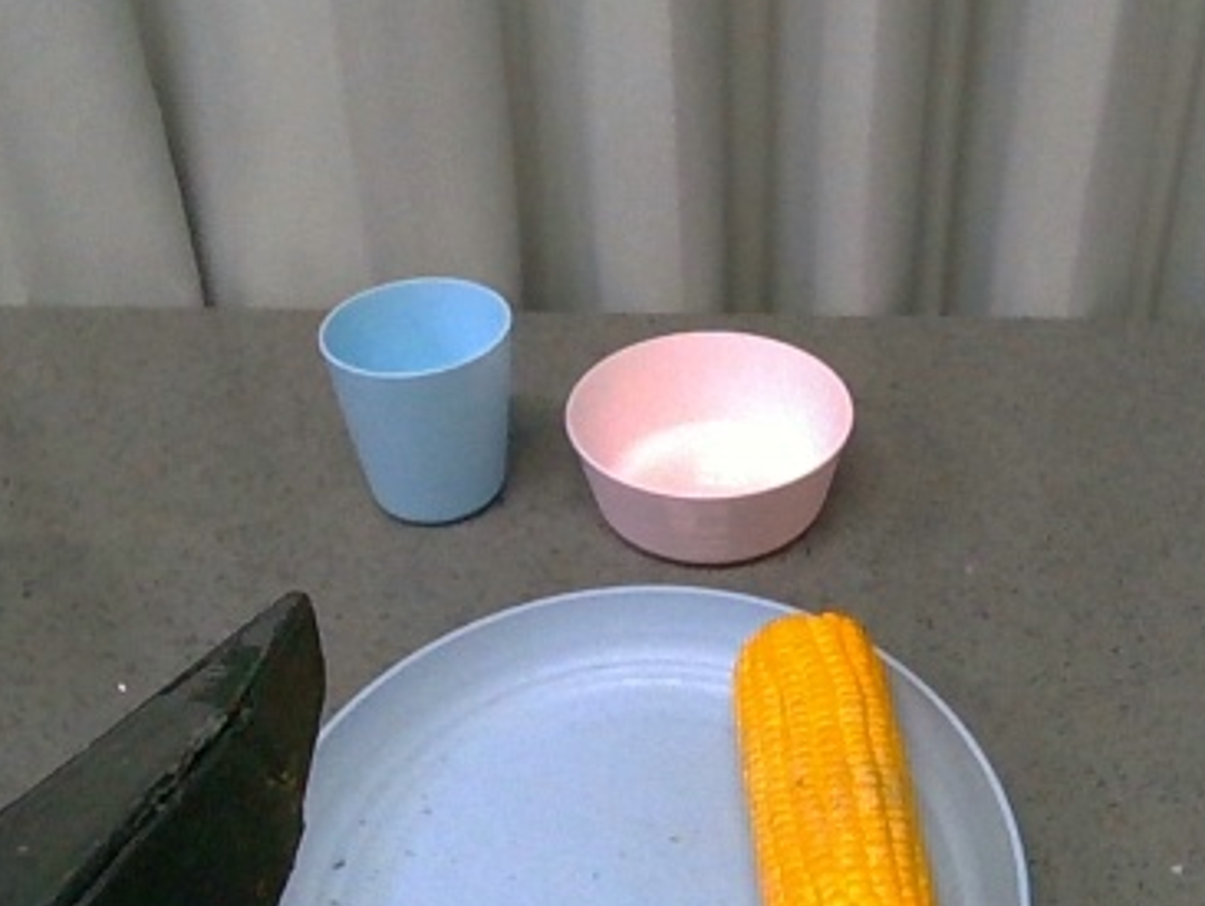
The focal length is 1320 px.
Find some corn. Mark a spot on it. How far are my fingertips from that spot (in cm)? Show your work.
Where the fingertips would meet: pixel (832, 627), depth ≈ 10.0 cm
Corn: pixel (828, 775), depth ≈ 36.9 cm
Forward = object depth − fingertip depth = 36.9 − 10.0 = 26.9 cm
Right of the fingertips ≈ 2.0 cm
Down from the fingertips ≈ 10.2 cm
Distance = √(forward² + right² + down²) = √(26.9² + 2.0² + 10.2²) = 28.8 cm
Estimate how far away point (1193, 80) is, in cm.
67.4
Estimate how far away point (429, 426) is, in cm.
51.6
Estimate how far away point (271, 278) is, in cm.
71.4
